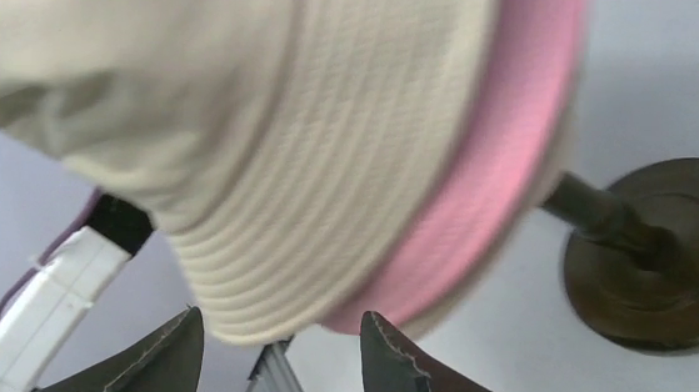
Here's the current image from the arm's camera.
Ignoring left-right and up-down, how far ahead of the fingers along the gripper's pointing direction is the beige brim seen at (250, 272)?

37 mm

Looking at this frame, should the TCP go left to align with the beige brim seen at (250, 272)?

yes

